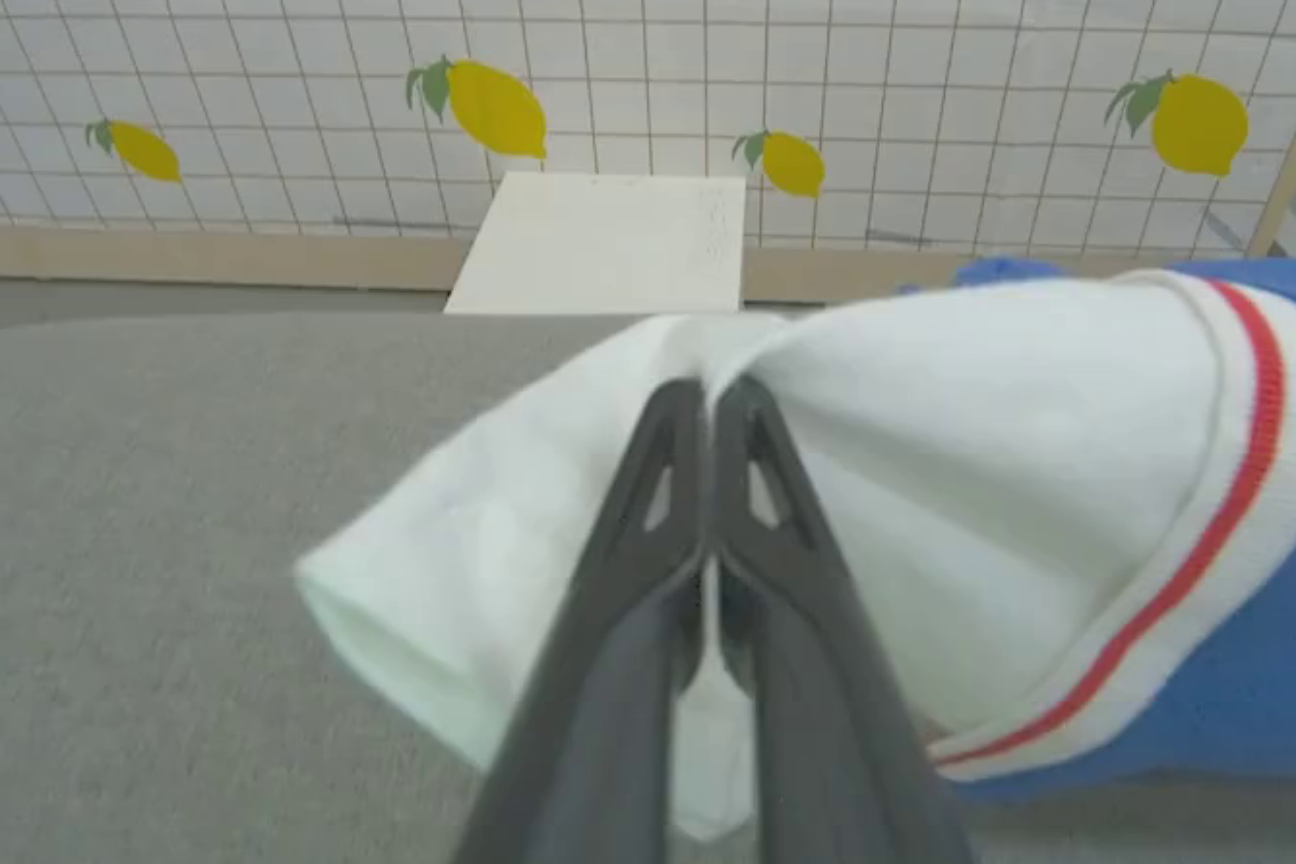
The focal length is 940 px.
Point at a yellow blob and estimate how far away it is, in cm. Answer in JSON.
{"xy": [500, 117], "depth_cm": 80.4}
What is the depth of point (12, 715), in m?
0.219
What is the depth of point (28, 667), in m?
0.229
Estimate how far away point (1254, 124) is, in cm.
76.2
